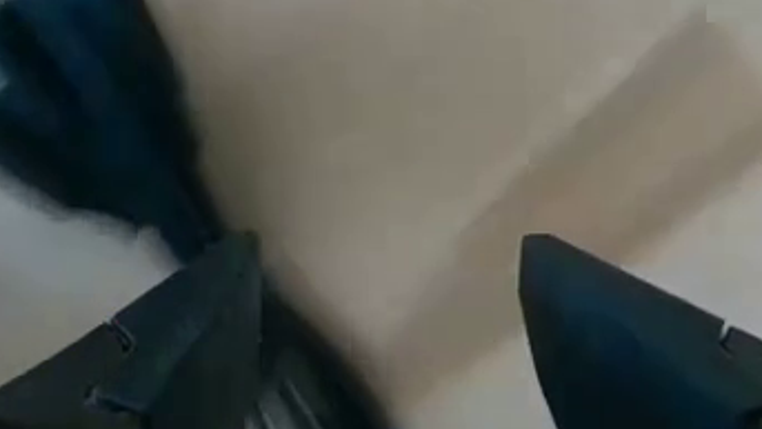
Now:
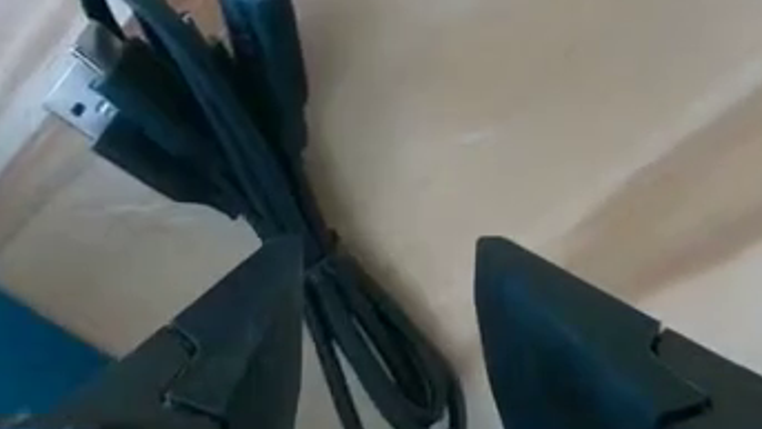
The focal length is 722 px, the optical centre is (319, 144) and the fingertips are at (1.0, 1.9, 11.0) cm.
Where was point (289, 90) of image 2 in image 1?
[150, 80]
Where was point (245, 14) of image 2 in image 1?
out of view
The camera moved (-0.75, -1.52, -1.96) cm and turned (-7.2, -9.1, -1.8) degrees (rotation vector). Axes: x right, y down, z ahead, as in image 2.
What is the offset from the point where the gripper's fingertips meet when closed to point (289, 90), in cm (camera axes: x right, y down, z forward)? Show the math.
Same point in image 1: (150, 80)
Lens distortion: small
Corrected for the turn = (150, 80) rotated by (7.2, 9.1, 1.8) degrees = (269, -14)
Disparity in y = -14 - 90 = -104 px
Pixels from centre = -14 - 144 = -158 px
Depth = (focal length * move down - pixels from centre * move ahead) / disparity = (722 * (-1.52) - (-158) * (-1.96)) / (-104) = (-1097.44 - 309.68) / (-104) = -1407.12 / (-104) = 13.5 cm
Right of the camera = (x - centre x) * depth / focal length = (289 - 319) * 13.5 / 722 = -0.6 cm
Down from the camera = (y - centre y) * depth / focal length = (90 - 144) * 13.5 / 722 = -1.0 cm
Offset = (right, down, depth) - fingertips = (-0.6, -1.0, 13.5) - (1.0, 1.9, 11.0) = (-1.6, -2.9, 2.5) cm
Between the fingers? no
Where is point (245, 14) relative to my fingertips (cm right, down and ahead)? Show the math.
Same point in image 1: out of view, so can't triangulate
Estimated depth ≈ 12.5 cm
Right of the camera = (x - centre x) * depth / focal length = (245 - 319) * 12.5 / 722 = -1.3 cm
Down from the camera = (y - centre y) * depth / focal length = (14 - 144) * 12.5 / 722 = -2.3 cm
Offset = (right, down, depth) - fingertips = (-1.3, -2.3, 12.5) - (1.0, 1.9, 11.0) = (-2.3, -4.2, 1.5) cm
Between the fingers? no
